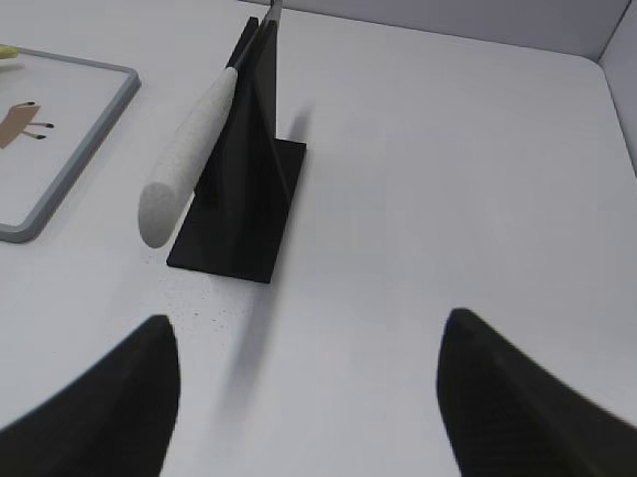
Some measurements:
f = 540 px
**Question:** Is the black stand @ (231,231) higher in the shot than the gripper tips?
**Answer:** Yes.

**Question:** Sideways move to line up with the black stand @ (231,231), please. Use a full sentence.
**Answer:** The sideways correction needed to align the end effector with the black stand @ (231,231) is 52 millimetres left.

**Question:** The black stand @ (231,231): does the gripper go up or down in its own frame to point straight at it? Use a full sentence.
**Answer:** To aim directly at the black stand @ (231,231), the end effector must shift, in its own frame, down.

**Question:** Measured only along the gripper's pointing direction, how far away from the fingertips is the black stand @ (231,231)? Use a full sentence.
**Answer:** Along where the gripper points, the separation between its tips and the black stand @ (231,231) is 249 millimetres.

